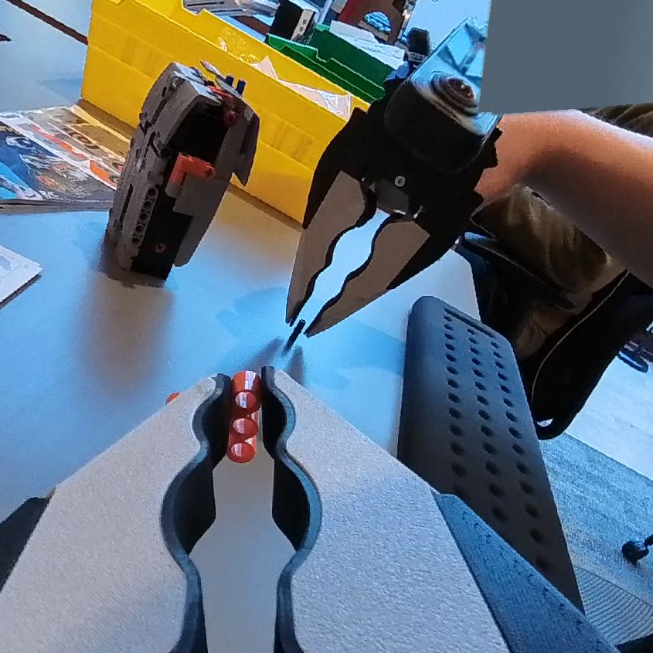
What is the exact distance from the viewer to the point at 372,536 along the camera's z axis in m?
0.085

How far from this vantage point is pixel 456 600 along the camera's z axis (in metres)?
0.076

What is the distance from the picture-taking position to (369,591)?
0.076 m

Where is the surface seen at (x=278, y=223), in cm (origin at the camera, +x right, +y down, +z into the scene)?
(-5.2, -9.1, 62.5)

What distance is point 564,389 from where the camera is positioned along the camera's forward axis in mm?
1401

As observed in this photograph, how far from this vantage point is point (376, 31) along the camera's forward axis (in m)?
2.283

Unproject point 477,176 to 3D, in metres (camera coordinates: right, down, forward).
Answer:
(0.079, -0.076, 0.375)

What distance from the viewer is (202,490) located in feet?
0.321

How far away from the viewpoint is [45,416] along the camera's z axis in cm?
25.2

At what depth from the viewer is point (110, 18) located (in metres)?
0.610

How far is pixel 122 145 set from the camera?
58.2 cm
